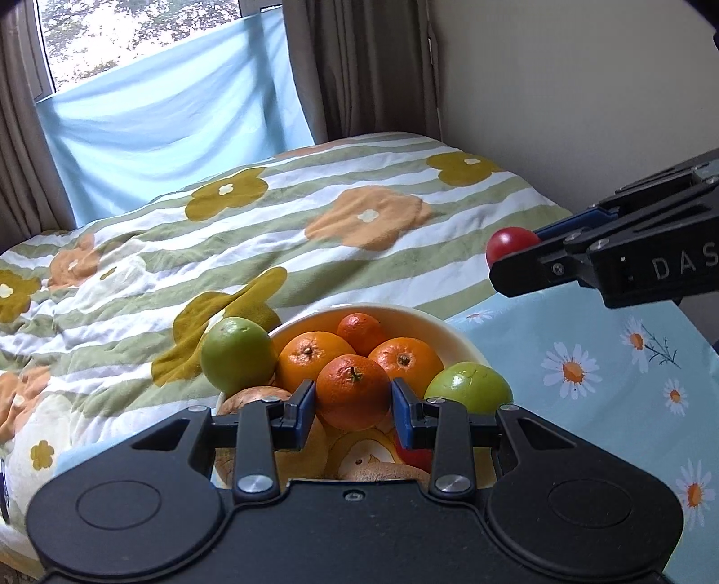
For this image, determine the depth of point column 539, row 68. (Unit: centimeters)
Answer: roughly 66.7 centimeters
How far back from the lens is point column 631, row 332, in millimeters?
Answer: roughly 257 millimeters
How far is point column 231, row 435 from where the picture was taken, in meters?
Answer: roughly 0.094 meters
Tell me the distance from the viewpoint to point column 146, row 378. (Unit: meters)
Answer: roughly 0.508 meters
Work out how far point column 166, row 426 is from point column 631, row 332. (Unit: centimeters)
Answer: roughly 38.2 centimeters
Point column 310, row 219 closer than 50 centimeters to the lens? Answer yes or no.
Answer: no
